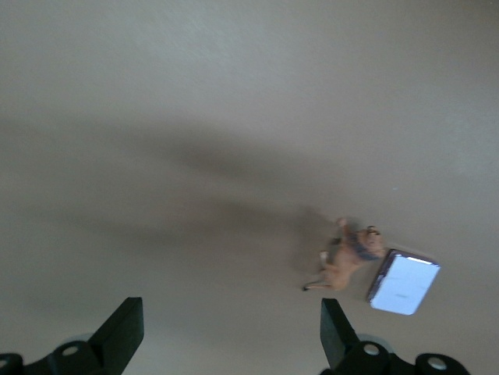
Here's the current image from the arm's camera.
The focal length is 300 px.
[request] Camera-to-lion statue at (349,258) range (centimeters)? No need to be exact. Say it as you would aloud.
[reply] thirty-five centimetres
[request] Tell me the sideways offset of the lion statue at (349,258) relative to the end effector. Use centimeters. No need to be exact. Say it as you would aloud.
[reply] right twelve centimetres
